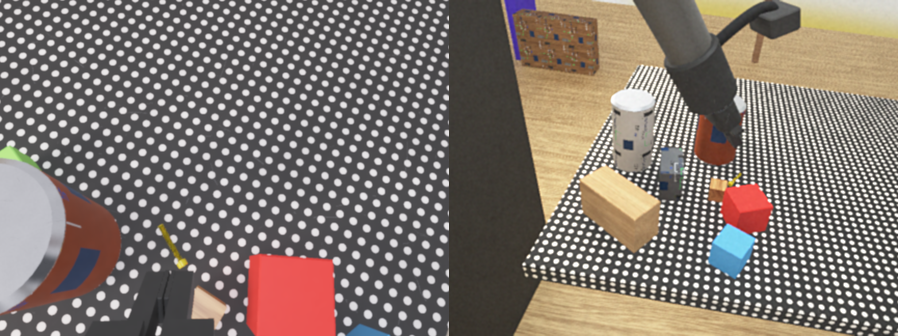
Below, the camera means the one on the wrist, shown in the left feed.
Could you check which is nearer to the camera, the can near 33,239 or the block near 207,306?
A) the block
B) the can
B
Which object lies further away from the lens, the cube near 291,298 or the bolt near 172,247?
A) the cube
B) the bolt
B
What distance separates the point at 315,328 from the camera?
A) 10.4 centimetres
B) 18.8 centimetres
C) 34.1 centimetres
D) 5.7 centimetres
B
